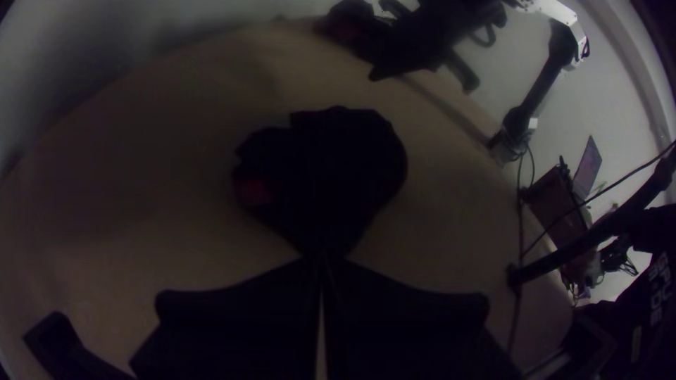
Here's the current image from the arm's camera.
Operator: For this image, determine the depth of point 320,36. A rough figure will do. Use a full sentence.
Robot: The estimated depth of point 320,36 from the camera is 21 inches.
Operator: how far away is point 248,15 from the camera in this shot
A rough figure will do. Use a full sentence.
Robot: The camera sees point 248,15 at a depth of 22 inches.
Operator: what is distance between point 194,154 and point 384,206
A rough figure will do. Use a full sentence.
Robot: In the real scene, point 194,154 and point 384,206 are separated by 9 inches, point to point.
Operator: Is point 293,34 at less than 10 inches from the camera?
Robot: no
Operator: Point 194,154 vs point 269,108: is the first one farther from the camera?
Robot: no
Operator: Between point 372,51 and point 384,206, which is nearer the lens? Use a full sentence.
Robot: In the depth comparison of point 384,206 and point 372,51, the closer one is point 384,206.
